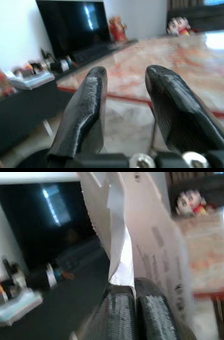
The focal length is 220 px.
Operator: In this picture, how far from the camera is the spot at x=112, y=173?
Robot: 0.105m
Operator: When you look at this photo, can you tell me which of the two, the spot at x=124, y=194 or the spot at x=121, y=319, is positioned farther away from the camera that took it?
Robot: The spot at x=124, y=194
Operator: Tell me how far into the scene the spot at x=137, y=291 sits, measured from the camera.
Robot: 0.076m
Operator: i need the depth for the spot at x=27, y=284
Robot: 0.905m
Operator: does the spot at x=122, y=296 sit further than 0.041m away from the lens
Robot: Yep
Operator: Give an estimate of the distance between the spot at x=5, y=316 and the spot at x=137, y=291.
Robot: 0.783m
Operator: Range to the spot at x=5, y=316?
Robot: 0.731m
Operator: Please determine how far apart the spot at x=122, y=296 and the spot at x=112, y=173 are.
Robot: 0.064m
